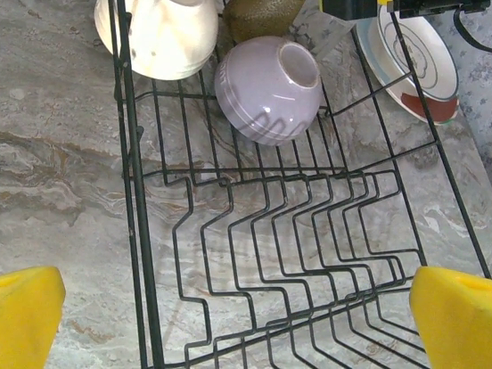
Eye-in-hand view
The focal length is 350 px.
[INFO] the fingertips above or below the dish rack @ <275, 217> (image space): below
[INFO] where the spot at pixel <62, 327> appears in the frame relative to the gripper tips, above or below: below
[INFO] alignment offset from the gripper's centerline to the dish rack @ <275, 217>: right by 43 millimetres, then down by 147 millimetres
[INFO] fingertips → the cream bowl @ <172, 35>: 244 millimetres
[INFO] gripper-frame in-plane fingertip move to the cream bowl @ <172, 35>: left by 53 millimetres, then up by 37 millimetres
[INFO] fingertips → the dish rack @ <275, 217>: 283 millimetres
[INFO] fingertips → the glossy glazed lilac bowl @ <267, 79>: 247 millimetres
